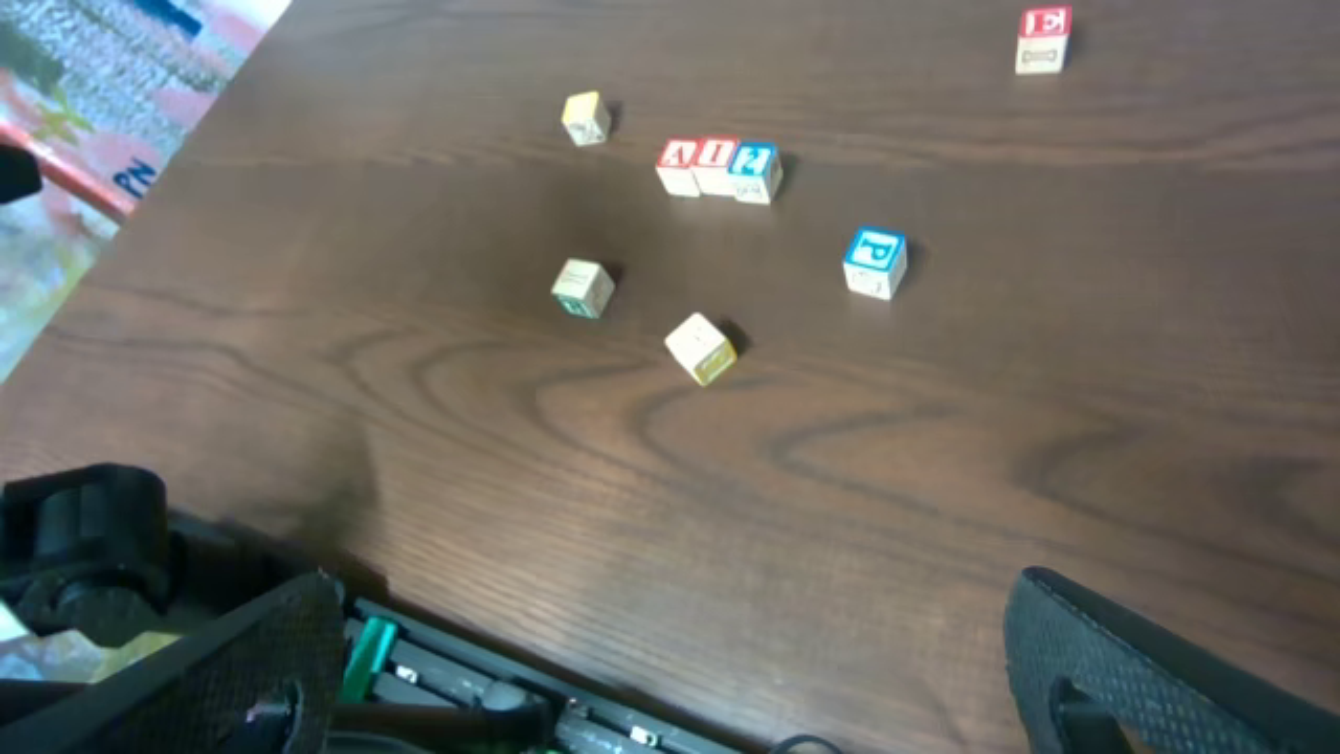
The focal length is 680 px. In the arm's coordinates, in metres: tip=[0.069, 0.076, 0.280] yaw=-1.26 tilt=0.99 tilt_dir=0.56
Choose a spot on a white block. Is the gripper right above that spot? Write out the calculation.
White block: pixel (583, 285)
Spot straight below the gripper: (873, 719)
Gap right in the picture ~ -0.162 m
Gap up in the picture ~ 0.280 m
Picture right, in the arm's axes = (cos(yaw), sin(yaw)) = (cos(-1.26), sin(-1.26)) = (0.306, -0.952)
Picture up, in the arm's axes = (-sin(yaw), cos(yaw)) = (0.952, 0.306)
Move = gap right * picture right + gap up * picture up = -0.162 * (0.306, -0.952) + 0.280 * (0.952, 0.306) = (0.217, 0.240) m
Target = tip + move = (0.069, 0.076) + (0.217, 0.240) = (0.286, 0.316) m
Distance to move = sqrt(0.217**2 + 0.240**2) = 0.324 m
Lined up (within 0.02 m)? 0.324 >= 0.02, so no
